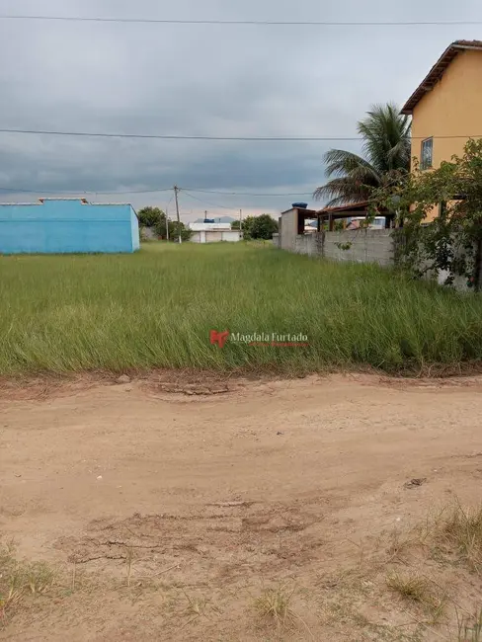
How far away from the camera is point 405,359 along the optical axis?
5207 mm

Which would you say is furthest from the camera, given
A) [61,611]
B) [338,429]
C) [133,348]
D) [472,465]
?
[133,348]

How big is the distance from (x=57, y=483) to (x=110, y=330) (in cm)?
295

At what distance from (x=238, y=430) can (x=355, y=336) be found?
2.22 metres

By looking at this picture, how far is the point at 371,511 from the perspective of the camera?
8.85 feet

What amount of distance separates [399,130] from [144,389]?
2382 cm

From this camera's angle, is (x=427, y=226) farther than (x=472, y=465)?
Yes

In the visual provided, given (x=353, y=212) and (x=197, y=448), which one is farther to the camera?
(x=353, y=212)

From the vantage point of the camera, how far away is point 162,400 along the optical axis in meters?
4.39

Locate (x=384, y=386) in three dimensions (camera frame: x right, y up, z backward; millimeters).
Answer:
(1517, -693, -4656)

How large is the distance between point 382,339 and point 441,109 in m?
14.6

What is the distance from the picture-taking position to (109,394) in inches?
176

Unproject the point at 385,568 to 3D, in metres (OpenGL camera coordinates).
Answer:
(0.72, -1.23, -2.20)

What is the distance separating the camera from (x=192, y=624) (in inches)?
75.1

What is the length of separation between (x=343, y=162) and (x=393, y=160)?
8.66 ft

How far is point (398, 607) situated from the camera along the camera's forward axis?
6.44ft

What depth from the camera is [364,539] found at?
2434 mm

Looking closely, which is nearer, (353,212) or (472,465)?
(472,465)

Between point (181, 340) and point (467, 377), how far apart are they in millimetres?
3311

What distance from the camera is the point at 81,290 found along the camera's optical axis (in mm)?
9625

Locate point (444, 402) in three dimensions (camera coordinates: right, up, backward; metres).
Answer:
(1.96, -0.78, -4.23)

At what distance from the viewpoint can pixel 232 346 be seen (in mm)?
5328

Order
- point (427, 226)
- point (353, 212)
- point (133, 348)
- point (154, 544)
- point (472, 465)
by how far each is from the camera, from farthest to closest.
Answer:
point (353, 212) > point (427, 226) > point (133, 348) > point (472, 465) > point (154, 544)
